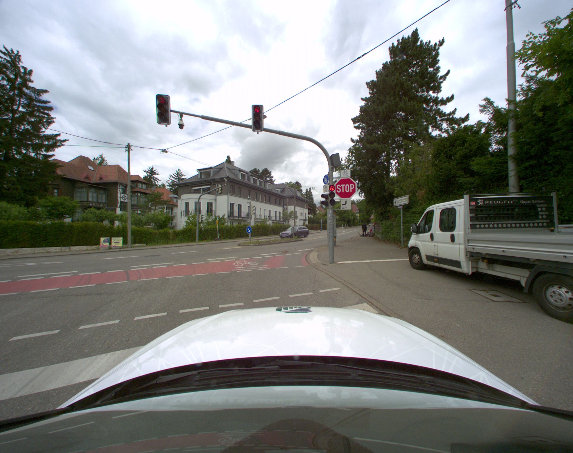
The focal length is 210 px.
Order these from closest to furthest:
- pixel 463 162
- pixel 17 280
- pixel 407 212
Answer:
1. pixel 17 280
2. pixel 463 162
3. pixel 407 212

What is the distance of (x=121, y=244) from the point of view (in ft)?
66.9

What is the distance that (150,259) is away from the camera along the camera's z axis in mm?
10778

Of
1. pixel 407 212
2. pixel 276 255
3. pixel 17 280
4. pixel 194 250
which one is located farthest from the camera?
pixel 194 250

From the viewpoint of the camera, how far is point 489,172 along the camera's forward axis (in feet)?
23.9

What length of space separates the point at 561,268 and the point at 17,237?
3044 cm

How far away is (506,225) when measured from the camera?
5191 mm

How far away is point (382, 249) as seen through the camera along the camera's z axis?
12.7 m

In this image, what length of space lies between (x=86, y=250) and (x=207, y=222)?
49.3 ft

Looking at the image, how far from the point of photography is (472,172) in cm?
886

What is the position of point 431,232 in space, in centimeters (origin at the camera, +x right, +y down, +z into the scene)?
(417, 22, 634)

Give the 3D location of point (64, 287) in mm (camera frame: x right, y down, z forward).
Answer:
(-5972, 1620, 5670)

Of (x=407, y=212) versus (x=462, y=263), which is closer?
(x=462, y=263)

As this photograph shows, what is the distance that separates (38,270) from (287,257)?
9922 millimetres

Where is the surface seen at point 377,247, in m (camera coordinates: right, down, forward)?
(5.47, 1.40, 13.47)

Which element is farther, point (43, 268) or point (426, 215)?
point (43, 268)

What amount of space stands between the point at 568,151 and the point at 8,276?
1750cm

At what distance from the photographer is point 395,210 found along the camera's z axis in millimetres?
15691

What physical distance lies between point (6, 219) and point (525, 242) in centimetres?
3640

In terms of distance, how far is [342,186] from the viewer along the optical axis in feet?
29.4

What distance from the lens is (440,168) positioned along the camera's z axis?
31.4ft

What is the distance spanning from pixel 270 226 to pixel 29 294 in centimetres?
3548

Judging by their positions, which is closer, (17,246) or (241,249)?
(241,249)
